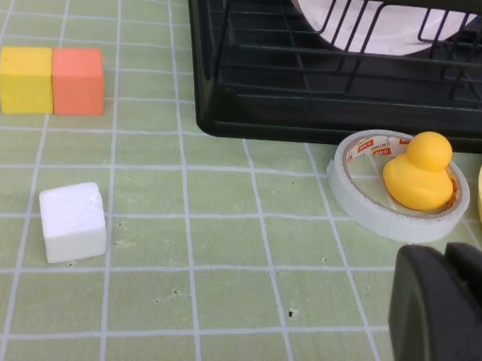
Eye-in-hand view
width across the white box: 3 centimetres
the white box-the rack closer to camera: The white box
